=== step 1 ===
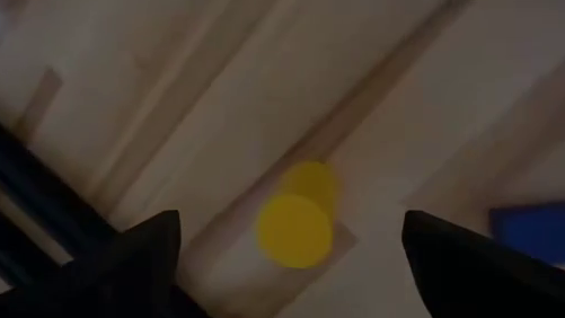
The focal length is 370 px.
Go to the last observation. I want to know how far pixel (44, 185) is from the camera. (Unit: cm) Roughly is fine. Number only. 21
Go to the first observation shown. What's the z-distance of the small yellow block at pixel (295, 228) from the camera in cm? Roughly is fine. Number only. 13
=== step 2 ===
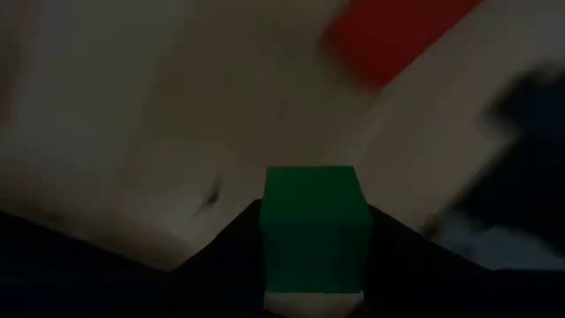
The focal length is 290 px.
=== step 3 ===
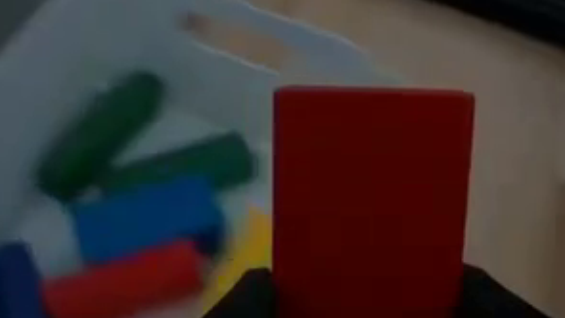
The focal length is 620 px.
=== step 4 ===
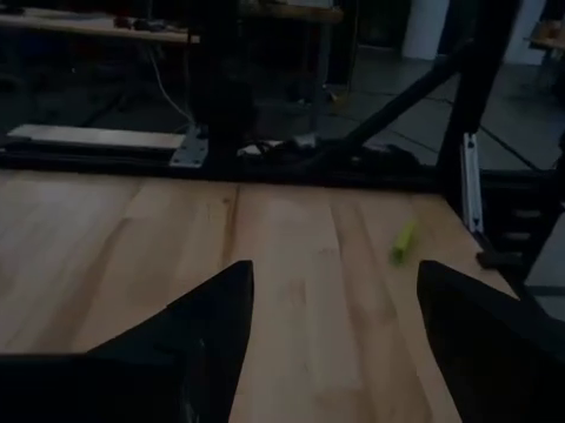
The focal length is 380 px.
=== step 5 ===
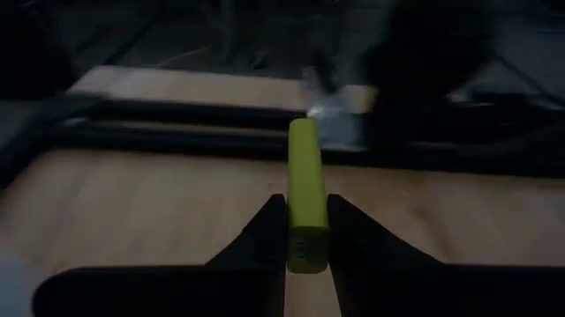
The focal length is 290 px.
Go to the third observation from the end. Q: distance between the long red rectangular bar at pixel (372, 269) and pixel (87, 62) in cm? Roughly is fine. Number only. 23
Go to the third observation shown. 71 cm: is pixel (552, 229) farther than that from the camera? No
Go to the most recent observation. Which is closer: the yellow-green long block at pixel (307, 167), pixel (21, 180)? yellow-green long block at pixel (307, 167)
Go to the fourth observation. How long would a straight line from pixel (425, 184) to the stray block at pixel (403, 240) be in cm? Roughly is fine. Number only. 20
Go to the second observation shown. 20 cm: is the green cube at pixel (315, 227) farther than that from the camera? No
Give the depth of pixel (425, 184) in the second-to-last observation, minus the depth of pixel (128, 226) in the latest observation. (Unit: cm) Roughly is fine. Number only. 38
